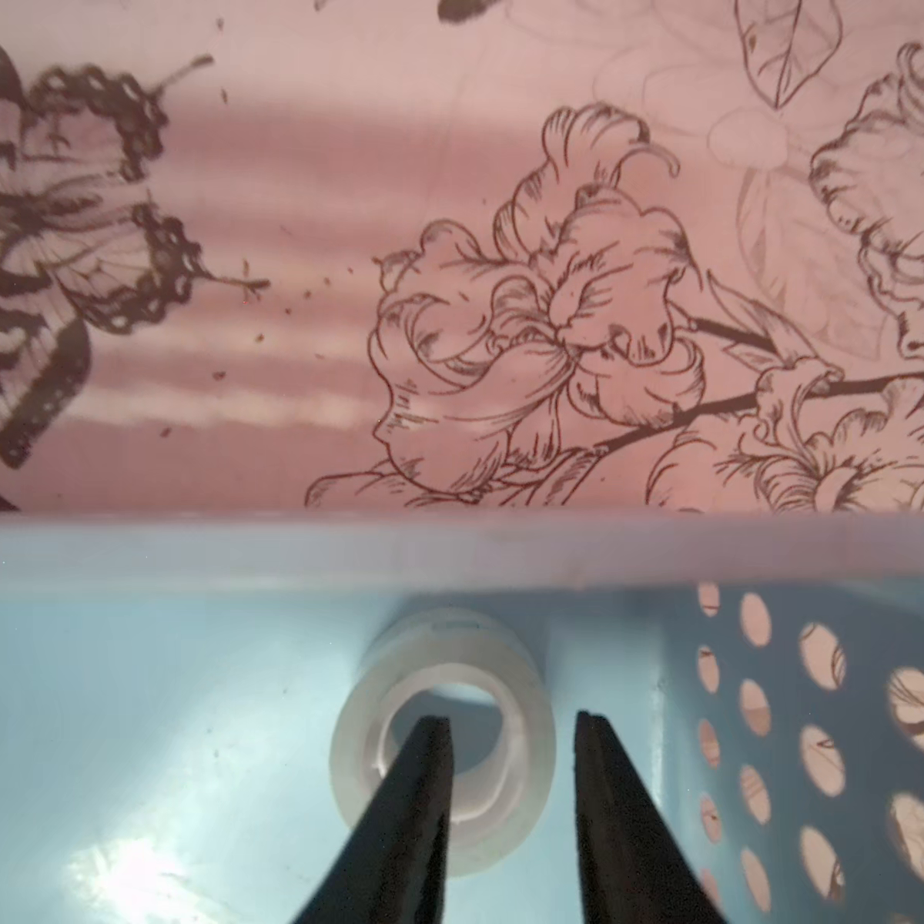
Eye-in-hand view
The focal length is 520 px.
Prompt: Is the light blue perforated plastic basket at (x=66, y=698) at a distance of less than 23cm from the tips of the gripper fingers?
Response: Yep

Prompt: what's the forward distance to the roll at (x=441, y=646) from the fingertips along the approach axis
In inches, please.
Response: Approximately 0.7in

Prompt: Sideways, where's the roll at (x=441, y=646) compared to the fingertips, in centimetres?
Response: Left by 1.6cm

